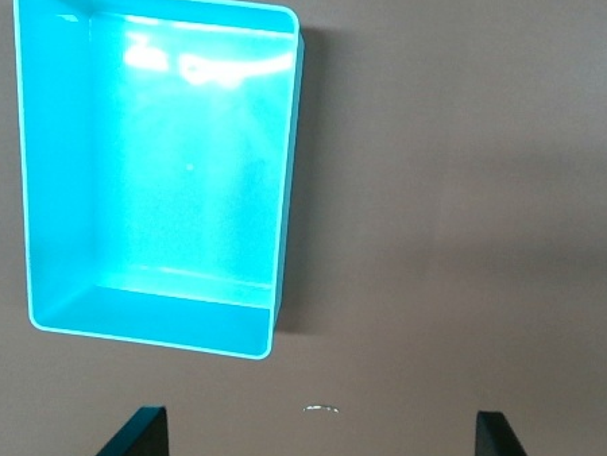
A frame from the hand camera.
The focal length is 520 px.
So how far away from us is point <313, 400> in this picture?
Roughly 629 millimetres.
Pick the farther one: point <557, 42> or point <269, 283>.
My answer is point <269, 283>.
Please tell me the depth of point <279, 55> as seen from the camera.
Approximately 539 millimetres.
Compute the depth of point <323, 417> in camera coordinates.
Point <323, 417> sits about 633 millimetres away.
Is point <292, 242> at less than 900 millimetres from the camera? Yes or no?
Yes.
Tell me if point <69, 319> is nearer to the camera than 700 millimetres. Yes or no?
Yes.
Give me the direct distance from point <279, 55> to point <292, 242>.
Straight line: 196 millimetres.
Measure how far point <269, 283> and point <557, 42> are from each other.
Estimated: 395 millimetres.
